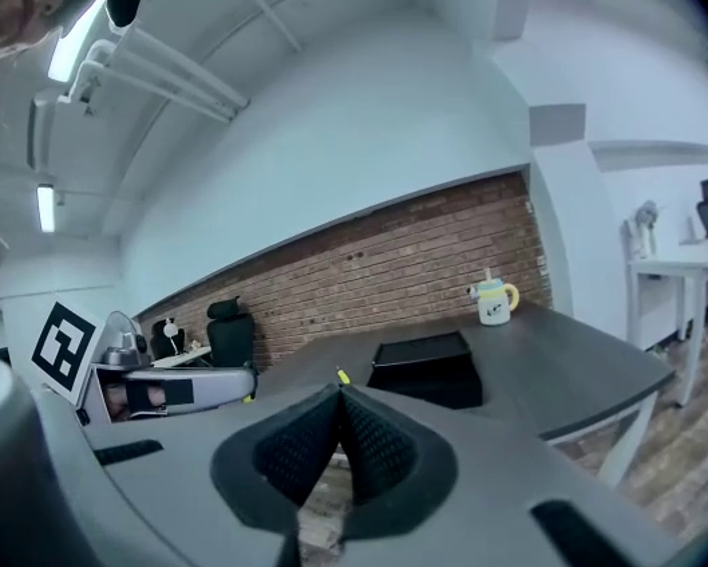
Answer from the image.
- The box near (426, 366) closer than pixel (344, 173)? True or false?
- True
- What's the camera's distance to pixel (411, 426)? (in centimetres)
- 6.2 centimetres
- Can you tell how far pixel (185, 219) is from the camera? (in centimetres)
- 158.4 centimetres
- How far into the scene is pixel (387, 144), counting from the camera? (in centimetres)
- 98.6 centimetres
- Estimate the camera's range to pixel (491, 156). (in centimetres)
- 83.0 centimetres
